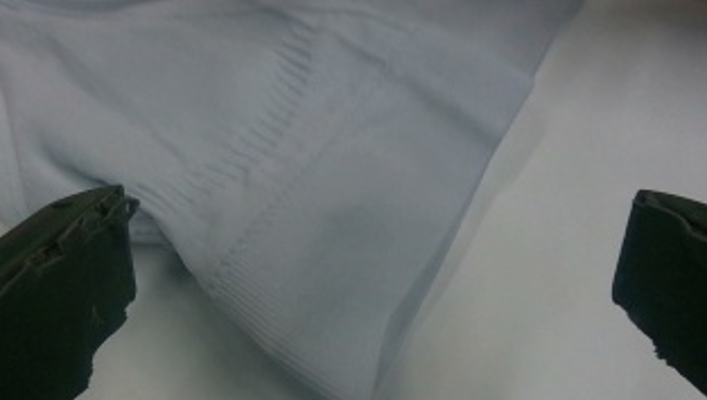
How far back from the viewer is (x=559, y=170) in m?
0.228

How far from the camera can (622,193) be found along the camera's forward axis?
0.223 m

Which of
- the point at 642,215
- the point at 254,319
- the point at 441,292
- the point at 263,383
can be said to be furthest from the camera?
the point at 441,292

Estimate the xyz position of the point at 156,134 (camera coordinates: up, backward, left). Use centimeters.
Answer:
(2.5, -18.0, 7.4)

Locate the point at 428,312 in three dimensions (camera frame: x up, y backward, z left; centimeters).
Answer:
(-4.2, -18.7, -2.8)

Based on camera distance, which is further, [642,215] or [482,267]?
[482,267]

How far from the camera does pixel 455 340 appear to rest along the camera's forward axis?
181 millimetres

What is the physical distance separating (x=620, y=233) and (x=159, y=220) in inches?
7.20

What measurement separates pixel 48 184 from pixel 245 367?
0.093 m

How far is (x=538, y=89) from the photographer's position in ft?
0.845

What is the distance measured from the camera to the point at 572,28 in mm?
288

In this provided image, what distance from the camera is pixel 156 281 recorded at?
0.610 feet

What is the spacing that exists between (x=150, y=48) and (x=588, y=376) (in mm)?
217

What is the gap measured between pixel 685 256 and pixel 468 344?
0.113 m

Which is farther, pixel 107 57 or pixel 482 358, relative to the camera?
pixel 107 57

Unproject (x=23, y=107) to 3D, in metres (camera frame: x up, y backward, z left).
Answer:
(0.036, -0.181, 0.127)

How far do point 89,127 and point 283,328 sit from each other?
0.107m

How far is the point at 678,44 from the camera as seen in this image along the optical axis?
0.285m

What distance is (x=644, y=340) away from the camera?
0.610 feet

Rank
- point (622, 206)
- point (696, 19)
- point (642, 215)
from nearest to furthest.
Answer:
point (642, 215) < point (622, 206) < point (696, 19)

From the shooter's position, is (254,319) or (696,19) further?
(696,19)

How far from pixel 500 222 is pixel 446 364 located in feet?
0.218

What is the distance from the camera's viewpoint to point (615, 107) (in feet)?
0.831
